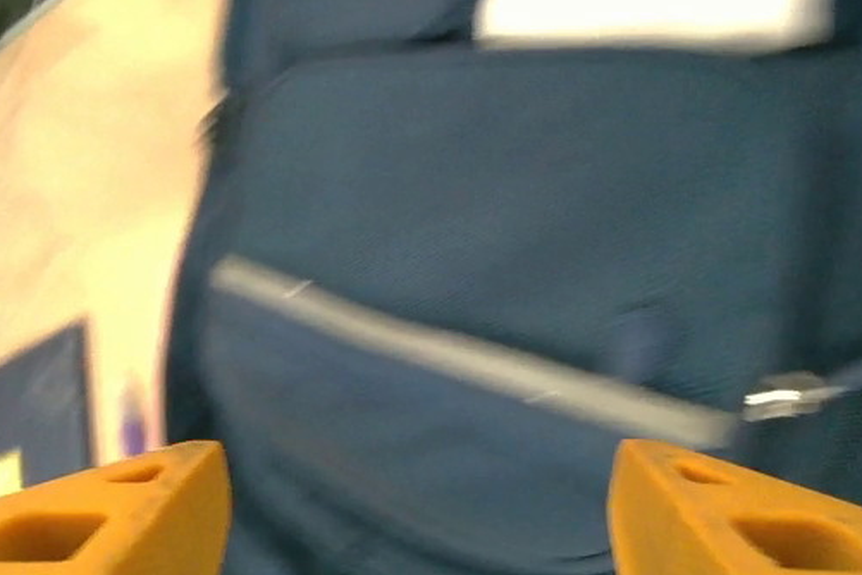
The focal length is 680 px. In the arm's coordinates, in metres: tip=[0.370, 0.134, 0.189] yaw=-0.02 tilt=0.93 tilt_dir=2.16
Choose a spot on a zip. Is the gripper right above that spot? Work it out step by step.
Zip: pixel (616, 405)
Spot straight below the gripper: (670, 441)
Error right in the image ≈ -0.012 m
Error up in the image ≈ 0.009 m
Image right, in the arm's axes = (cos(yaw), sin(yaw)) = (cos(-0.02), sin(-0.02)) = (1.000, -0.020)
Image up, in the arm's axes = (-sin(yaw), cos(yaw)) = (0.020, 1.000)
Move = error right · image right + error up · image up = -0.012 · (1.000, -0.020) + 0.009 · (0.020, 1.000) = (-0.012, 0.009) m
New position = tip + move = (0.370, 0.134) + (-0.012, 0.009) = (0.358, 0.143) m
Length of the move = √((-0.012)² + 0.009²) = 0.015 m
Lined up (within 0.02 m)? 0.015 < 0.02, so yes
